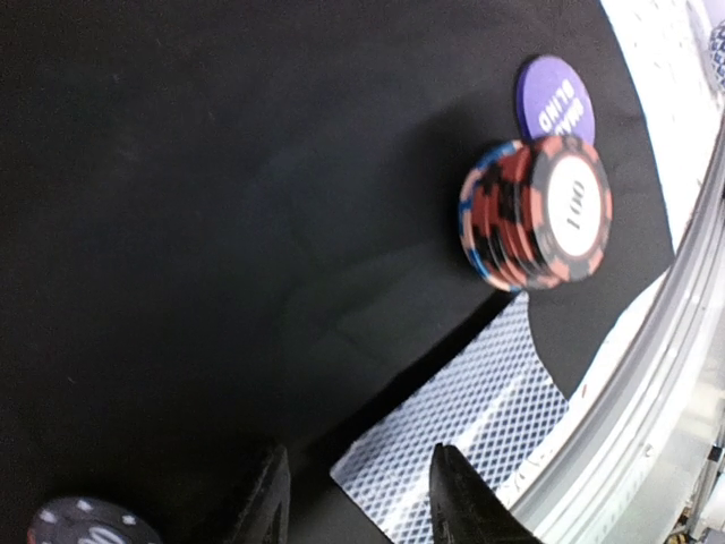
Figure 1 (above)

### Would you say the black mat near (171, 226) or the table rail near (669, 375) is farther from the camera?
The table rail.

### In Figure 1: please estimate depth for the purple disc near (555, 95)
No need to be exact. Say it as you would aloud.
One hundred twenty-five millimetres.

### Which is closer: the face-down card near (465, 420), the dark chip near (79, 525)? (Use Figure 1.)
The dark chip.

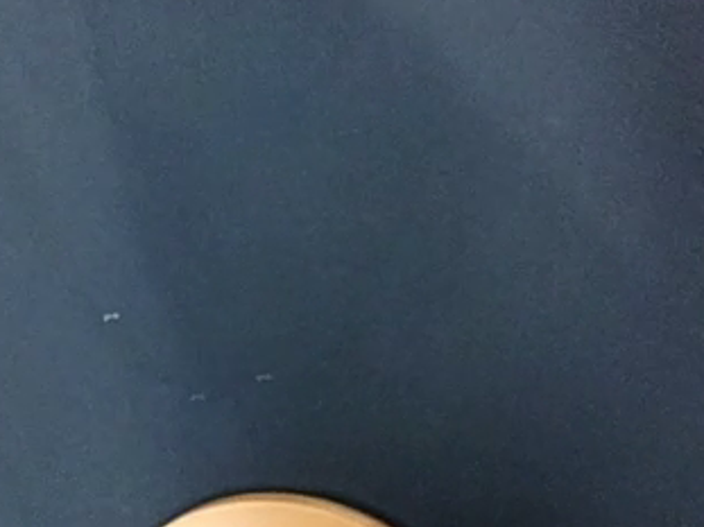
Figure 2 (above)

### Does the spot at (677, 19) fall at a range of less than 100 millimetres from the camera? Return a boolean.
True

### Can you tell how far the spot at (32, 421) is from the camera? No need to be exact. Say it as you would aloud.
Ninety-four millimetres.

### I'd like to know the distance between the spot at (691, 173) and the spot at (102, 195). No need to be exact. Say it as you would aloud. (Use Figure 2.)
Sixty-eight millimetres.

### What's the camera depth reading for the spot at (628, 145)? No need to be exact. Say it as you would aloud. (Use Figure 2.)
Eighty millimetres.

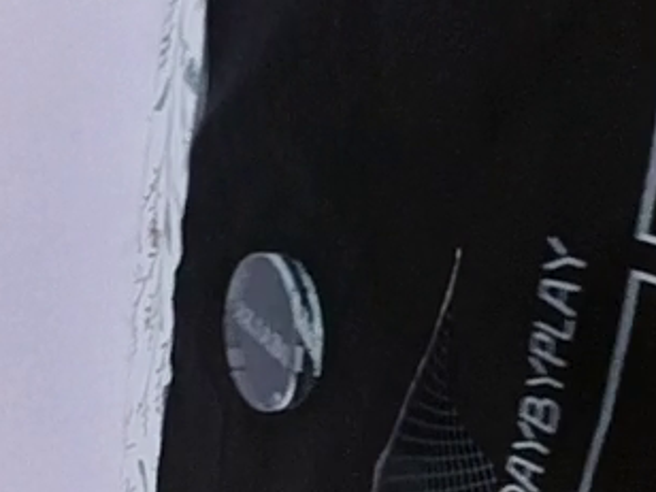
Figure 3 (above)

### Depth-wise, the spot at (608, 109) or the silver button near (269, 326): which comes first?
The spot at (608, 109).

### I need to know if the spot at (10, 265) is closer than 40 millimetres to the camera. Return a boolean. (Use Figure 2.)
False

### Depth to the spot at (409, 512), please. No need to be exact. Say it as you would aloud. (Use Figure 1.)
One hundred seven millimetres.

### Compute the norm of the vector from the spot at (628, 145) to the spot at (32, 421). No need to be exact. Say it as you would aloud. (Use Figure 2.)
Eighty millimetres.

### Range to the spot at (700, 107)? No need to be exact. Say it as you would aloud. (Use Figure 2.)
Seventy-eight millimetres.

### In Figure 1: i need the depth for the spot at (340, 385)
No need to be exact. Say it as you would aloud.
Ninety-nine millimetres.

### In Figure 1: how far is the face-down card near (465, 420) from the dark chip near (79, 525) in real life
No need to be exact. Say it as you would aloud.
One hundred eighteen millimetres.

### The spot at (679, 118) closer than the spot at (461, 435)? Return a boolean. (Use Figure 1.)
False

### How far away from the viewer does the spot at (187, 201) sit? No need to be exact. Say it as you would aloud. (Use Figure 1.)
Seventy-nine millimetres.

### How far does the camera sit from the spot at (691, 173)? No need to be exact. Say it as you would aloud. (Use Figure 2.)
Seventy-nine millimetres.

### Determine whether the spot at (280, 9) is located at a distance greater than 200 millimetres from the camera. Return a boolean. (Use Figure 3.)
True

